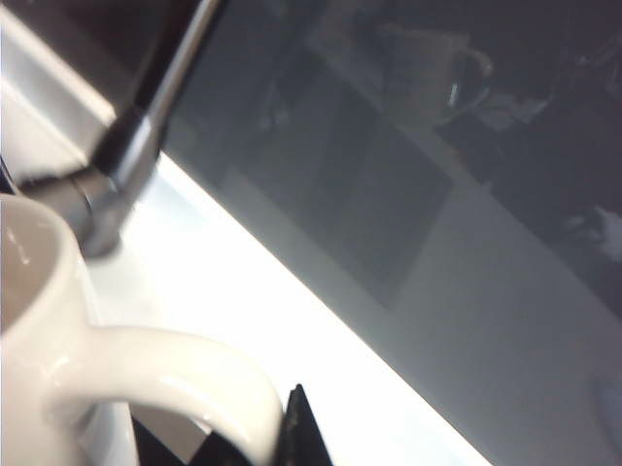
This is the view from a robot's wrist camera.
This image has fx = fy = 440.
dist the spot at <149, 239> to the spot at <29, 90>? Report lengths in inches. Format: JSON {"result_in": 6.3}
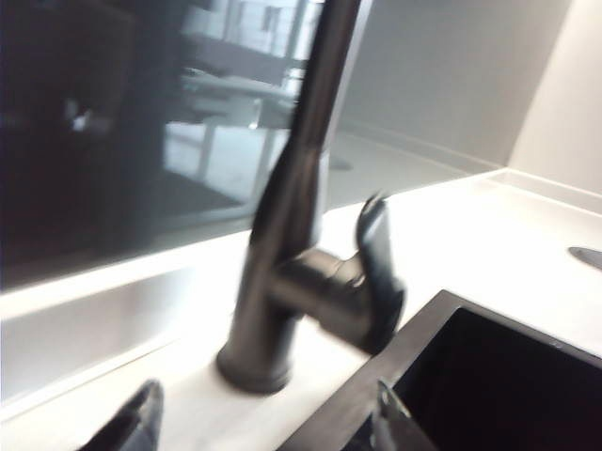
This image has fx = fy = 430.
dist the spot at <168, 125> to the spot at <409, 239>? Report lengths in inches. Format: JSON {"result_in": 16.8}
